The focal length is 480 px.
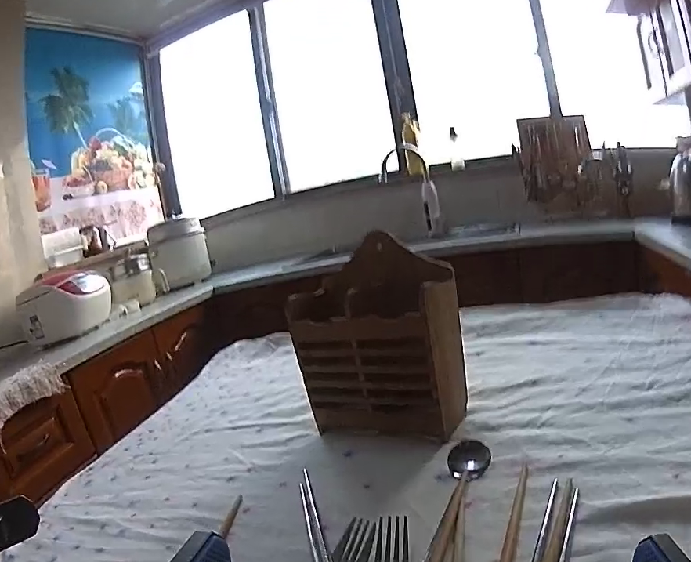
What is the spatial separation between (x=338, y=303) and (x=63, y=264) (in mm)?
1691

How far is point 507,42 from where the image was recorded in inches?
75.56

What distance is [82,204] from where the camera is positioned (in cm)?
199.2

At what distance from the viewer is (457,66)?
201.3 centimetres

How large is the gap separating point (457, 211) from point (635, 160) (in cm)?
76.4

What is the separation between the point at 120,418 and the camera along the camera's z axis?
1.226 meters

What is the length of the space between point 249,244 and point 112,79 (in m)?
1.226

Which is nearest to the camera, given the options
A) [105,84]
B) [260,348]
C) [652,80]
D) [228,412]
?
[228,412]

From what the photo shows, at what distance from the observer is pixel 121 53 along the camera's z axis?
2.256 metres

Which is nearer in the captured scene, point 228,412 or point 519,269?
point 228,412

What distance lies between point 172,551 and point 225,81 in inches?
98.05

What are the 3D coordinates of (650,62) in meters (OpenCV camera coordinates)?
(1.109, -0.945, 1.487)

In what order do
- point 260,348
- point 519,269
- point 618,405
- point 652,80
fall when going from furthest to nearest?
point 652,80
point 519,269
point 260,348
point 618,405

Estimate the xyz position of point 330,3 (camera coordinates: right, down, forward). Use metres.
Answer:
(-0.136, -1.410, 2.146)

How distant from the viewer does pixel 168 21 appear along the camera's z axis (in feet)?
7.716

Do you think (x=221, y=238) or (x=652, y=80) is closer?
(x=652, y=80)

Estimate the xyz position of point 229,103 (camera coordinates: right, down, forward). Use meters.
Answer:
(-0.633, -0.957, 2.402)

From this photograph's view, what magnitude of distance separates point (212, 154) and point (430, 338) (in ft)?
7.772

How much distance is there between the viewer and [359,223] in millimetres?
2152

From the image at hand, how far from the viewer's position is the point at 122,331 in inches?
51.57

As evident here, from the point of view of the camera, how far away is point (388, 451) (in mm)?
402

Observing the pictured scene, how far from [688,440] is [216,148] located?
253.2 centimetres

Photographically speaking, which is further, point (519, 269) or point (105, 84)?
point (105, 84)
